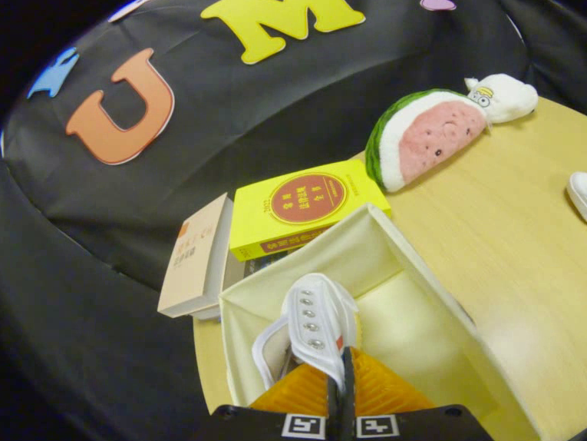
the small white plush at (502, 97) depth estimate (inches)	13
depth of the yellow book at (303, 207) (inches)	16
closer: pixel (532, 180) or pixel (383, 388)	pixel (383, 388)
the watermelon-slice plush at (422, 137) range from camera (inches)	14
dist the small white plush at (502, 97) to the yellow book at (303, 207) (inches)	20
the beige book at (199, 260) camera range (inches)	16
